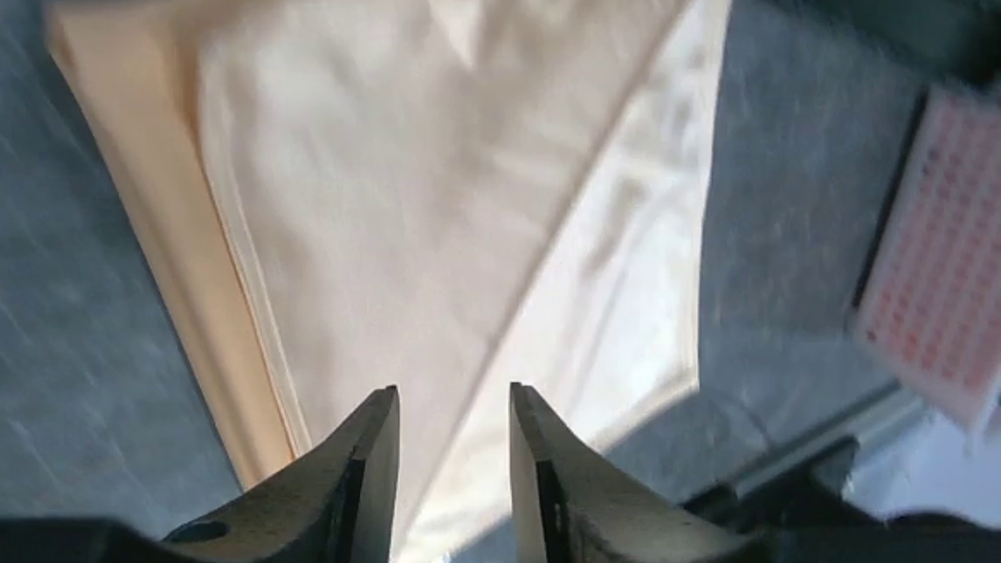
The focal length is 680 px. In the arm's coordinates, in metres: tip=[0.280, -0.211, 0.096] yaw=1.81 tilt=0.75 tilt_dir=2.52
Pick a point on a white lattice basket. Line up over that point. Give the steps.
White lattice basket: at (932, 274)
Going straight down, the gripper lands at: (295, 288)
Offset right in the picture ~ 0.406 m
Offset up in the picture ~ -0.070 m, ignoring height (the point only appears above the landing spot because of the viewpoint)
Picture right, in the arm's axes = (cos(yaw), sin(yaw)) = (cos(1.81), sin(1.81)) = (-0.237, 0.972)
Picture up, in the arm's axes = (-sin(yaw), cos(yaw)) = (-0.972, -0.237)
Move = offset right * picture right + offset up * picture up = 0.406 * (-0.237, 0.972) + (-0.070) * (-0.972, -0.237) = (-0.028, 0.411) m
Target = tip + move = (0.280, -0.211) + (-0.028, 0.411) = (0.252, 0.200) m
Distance to move = sqrt((-0.028)**2 + 0.411**2) = 0.412 m
Lined up before moving (within 0.02 m)? 0.412 >= 0.02, so no
